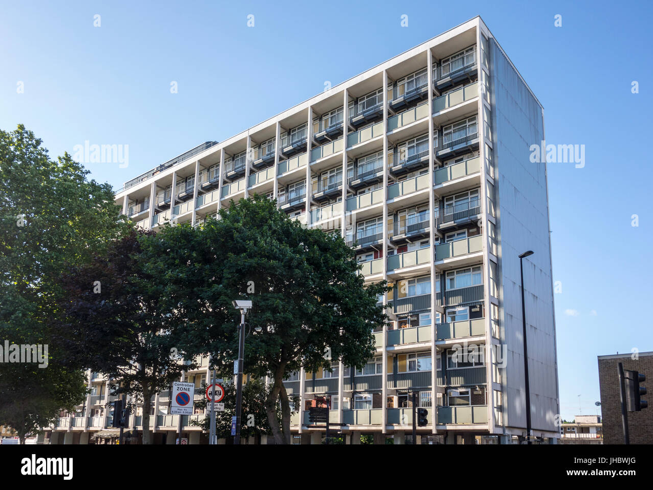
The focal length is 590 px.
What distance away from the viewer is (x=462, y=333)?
128 feet

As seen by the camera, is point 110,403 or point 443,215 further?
point 443,215

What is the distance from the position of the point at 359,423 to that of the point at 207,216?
19.3 m

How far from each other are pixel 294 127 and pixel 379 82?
34.9ft

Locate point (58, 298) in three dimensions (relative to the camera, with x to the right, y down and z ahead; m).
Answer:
(-14.72, 2.91, 32.73)

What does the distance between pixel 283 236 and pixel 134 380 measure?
1173 centimetres

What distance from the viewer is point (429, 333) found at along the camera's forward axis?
133 ft

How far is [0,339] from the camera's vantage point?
31.2 meters

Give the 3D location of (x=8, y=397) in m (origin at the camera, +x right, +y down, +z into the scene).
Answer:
(-18.39, 8.81, 34.46)

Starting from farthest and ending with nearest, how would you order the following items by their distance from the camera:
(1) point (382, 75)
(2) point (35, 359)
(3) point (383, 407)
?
(1) point (382, 75), (3) point (383, 407), (2) point (35, 359)

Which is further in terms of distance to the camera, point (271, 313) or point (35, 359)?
point (35, 359)

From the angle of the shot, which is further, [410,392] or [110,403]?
[410,392]

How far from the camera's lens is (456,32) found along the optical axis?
147 ft

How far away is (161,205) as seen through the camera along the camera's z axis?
6975cm

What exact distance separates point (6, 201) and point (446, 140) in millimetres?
29913

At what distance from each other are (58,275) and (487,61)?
33127 millimetres

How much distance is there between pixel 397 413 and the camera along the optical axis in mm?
40329

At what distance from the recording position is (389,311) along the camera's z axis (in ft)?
144

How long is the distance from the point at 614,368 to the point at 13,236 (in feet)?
144

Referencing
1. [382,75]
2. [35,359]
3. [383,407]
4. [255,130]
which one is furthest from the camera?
[255,130]

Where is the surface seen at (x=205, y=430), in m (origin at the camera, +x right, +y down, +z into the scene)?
(-8.71, 13.38, 42.90)

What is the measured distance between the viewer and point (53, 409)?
132 ft

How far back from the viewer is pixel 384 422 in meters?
40.6
